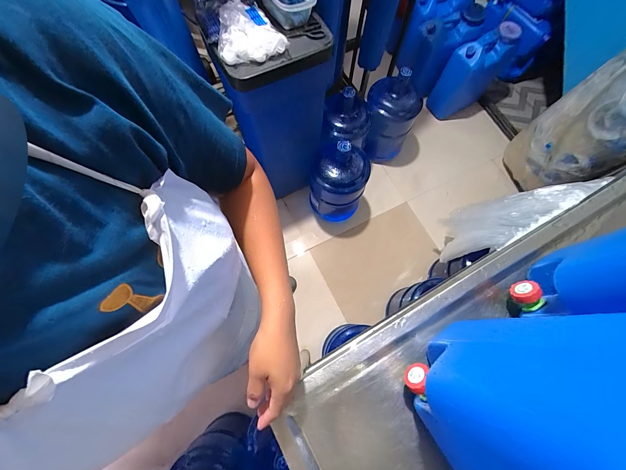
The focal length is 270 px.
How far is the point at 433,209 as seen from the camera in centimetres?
175.8

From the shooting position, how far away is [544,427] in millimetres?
382

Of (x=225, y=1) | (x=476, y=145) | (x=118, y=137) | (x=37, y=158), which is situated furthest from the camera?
(x=476, y=145)

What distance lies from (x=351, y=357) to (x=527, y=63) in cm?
212.7

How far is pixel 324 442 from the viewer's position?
40.5cm

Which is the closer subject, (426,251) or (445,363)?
(445,363)

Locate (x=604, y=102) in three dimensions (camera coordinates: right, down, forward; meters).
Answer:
(1.096, -0.498, 1.019)

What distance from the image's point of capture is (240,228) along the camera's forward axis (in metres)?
0.368

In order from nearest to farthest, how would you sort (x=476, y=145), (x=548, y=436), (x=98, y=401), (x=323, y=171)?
(x=98, y=401)
(x=548, y=436)
(x=323, y=171)
(x=476, y=145)

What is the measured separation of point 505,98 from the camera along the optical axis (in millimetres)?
1828

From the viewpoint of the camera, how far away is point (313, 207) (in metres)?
1.432

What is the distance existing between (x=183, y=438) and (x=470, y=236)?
143.8cm

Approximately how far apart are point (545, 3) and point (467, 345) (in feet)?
6.588

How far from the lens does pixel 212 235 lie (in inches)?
10.63

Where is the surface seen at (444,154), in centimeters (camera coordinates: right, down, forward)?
(79.9, -48.7, 165.1)

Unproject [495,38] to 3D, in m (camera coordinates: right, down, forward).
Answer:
(0.951, -1.023, 1.412)

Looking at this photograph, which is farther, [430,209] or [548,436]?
[430,209]

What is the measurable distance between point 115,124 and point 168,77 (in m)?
0.077

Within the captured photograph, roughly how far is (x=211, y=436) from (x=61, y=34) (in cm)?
116.9

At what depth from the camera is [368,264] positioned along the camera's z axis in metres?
1.537

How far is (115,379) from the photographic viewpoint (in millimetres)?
204

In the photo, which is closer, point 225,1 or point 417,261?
point 225,1

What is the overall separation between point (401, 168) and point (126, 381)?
1682mm
